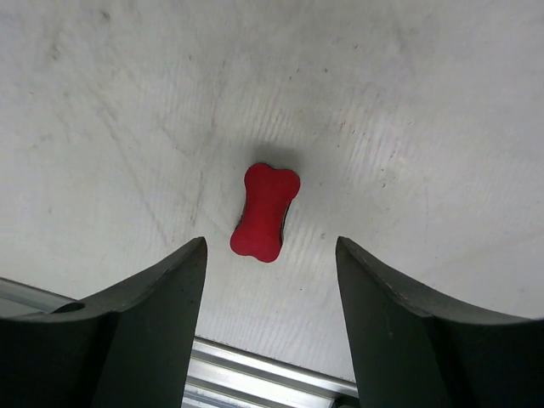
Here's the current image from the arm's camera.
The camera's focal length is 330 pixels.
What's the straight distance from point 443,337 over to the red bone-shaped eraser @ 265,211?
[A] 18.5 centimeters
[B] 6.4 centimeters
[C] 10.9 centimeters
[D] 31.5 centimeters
A
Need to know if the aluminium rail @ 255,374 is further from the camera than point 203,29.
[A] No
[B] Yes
B
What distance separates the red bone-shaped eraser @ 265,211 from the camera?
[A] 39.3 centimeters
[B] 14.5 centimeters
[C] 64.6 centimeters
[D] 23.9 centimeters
D
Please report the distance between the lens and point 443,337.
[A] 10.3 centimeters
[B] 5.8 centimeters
B
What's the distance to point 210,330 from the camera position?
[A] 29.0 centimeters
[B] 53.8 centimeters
A
